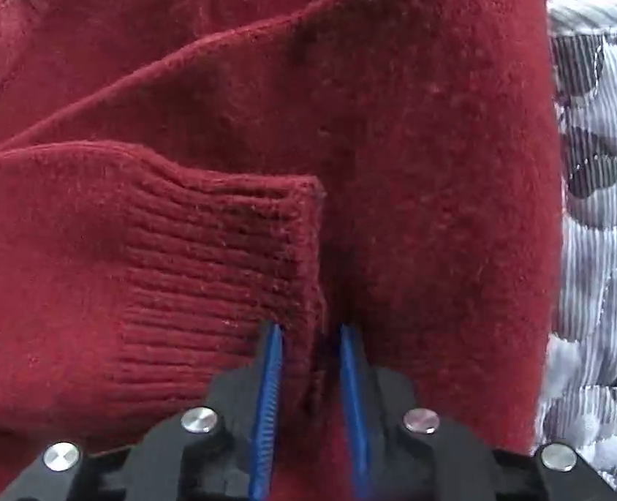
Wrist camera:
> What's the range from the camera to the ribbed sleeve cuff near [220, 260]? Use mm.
114 mm
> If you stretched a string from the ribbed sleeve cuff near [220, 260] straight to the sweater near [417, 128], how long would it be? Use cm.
5.9 cm
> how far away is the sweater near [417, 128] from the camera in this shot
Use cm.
9.1 cm
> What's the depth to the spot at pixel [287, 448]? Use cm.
11.3 cm
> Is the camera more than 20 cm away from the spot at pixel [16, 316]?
no
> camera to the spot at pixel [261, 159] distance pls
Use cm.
11.6 cm
